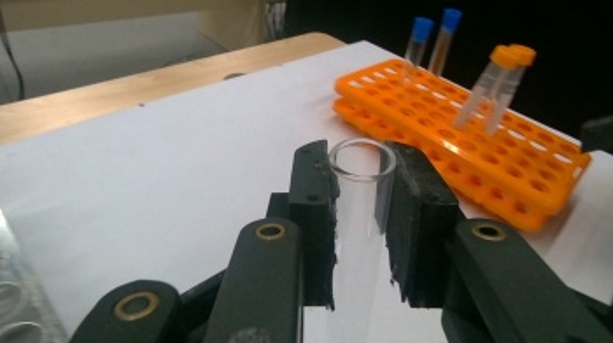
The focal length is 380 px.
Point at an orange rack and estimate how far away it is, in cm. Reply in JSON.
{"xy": [514, 170], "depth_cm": 33.1}
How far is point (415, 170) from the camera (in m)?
0.09
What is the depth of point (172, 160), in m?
0.34
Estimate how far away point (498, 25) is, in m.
1.01
